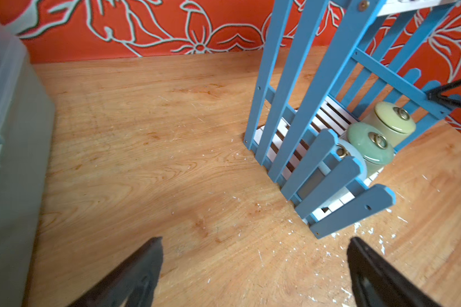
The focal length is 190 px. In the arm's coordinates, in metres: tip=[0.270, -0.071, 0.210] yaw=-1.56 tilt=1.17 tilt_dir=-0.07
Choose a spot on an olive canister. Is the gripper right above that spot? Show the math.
Olive canister: at (389, 118)
Spot straight below the gripper: (224, 282)
Error right in the picture ≈ 0.270 m
Error up in the picture ≈ 0.225 m
Picture right, in the arm's axes = (cos(yaw), sin(yaw)) = (cos(-1.56), sin(-1.56)) = (0.011, -1.000)
Picture up, in the arm's axes = (-sin(yaw), cos(yaw)) = (1.000, 0.011)
Move = error right · picture right + error up · picture up = 0.270 · (0.011, -1.000) + 0.225 · (1.000, 0.011) = (0.228, -0.268) m
New position = tip + move = (0.270, -0.071) + (0.228, -0.268) = (0.498, -0.339) m
Distance to move = √(0.228² + (-0.268)²) = 0.352 m
Lined up (within 0.02 m)? 0.352 ≥ 0.02, so no
